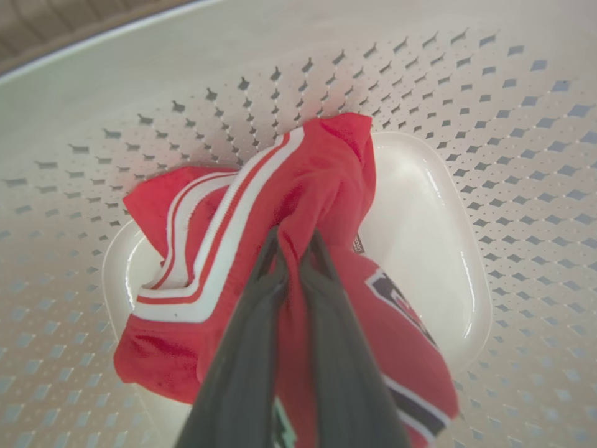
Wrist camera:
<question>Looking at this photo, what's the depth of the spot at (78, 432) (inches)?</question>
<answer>about 5.8in</answer>
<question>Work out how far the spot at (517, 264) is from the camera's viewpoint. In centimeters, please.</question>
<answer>about 20.1cm</answer>
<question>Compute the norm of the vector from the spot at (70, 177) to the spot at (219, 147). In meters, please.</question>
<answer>about 0.070m</answer>
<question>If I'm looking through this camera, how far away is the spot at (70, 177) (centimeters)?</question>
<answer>about 13.7cm</answer>
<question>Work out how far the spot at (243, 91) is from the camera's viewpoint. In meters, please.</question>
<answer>about 0.128m</answer>
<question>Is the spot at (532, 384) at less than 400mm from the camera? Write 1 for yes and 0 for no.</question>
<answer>1</answer>
